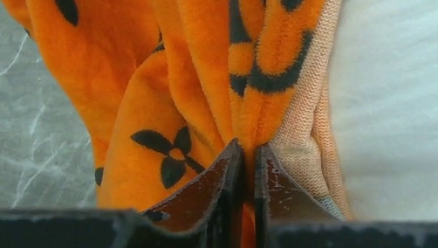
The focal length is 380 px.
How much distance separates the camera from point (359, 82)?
5.02 inches

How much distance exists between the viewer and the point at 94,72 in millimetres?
260

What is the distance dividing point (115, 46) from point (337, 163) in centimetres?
18.6

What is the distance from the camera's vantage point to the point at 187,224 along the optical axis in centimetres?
7.3

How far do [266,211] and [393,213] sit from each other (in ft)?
0.26

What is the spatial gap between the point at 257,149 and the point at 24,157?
0.863ft

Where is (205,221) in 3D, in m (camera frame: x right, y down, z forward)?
(-0.002, 0.018, 0.074)

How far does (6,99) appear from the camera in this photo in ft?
1.05

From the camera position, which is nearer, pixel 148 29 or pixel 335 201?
pixel 335 201

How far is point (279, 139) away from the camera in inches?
5.28

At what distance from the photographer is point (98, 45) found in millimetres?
261

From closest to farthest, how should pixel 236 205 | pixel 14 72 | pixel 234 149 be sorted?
pixel 236 205, pixel 234 149, pixel 14 72

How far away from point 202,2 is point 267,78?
0.177 ft

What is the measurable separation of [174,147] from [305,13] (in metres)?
0.14

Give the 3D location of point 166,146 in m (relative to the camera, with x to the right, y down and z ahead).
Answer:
(-0.030, 0.013, 0.231)

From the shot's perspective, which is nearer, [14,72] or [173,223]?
[173,223]

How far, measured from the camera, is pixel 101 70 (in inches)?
10.27

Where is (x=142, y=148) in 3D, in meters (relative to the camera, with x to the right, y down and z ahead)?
(-0.044, 0.014, 0.230)

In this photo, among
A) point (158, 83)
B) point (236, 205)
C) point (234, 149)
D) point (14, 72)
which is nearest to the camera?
point (236, 205)

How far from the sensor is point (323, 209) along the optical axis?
0.08 meters

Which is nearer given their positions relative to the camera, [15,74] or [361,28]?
[361,28]

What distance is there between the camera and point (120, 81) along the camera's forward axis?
0.27 meters

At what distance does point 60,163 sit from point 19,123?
45 millimetres
